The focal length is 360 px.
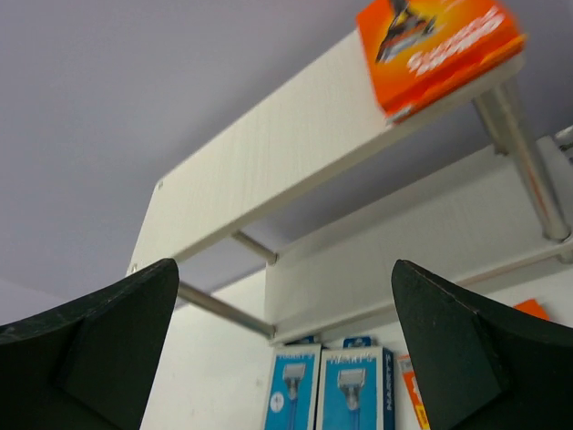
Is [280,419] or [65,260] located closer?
[280,419]

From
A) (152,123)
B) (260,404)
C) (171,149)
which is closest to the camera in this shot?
(152,123)

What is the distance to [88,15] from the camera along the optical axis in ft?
1.454

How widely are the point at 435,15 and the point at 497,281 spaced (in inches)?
14.99

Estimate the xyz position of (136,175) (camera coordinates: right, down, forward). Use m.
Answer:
(-0.270, -0.071, 0.640)

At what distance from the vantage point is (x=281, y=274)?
0.713 m

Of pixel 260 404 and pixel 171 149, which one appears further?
pixel 260 404

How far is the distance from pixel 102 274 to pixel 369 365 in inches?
27.03

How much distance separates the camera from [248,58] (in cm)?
48.7

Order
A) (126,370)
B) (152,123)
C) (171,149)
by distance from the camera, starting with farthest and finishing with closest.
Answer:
1. (171,149)
2. (152,123)
3. (126,370)

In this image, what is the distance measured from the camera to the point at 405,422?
489 mm

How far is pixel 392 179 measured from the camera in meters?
0.632

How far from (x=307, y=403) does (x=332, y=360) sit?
3.00 inches

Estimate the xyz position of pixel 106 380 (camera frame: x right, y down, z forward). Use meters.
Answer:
(-0.046, 0.043, 0.091)

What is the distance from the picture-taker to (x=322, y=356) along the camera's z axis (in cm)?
59.1

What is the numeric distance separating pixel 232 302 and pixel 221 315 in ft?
0.990

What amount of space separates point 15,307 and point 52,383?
3.414 feet

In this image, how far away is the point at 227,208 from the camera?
405 millimetres

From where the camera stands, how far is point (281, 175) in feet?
1.192

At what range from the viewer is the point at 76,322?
0.261ft

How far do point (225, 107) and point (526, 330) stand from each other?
1.729ft

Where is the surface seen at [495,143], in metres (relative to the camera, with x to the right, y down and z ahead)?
(0.306, -0.105, 0.522)

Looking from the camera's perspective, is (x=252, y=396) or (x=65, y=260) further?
(x=65, y=260)
